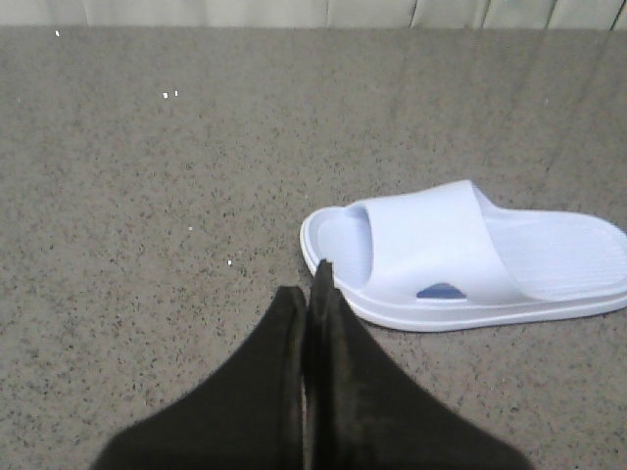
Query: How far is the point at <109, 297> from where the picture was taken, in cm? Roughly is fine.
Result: 33 centimeters
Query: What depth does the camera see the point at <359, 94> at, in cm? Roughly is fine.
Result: 53 centimeters
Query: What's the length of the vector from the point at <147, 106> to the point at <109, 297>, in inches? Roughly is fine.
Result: 10 inches
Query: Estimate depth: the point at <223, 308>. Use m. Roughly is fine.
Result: 0.32 meters
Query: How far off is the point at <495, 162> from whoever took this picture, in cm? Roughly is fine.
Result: 45 centimeters
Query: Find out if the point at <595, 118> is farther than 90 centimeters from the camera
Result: no
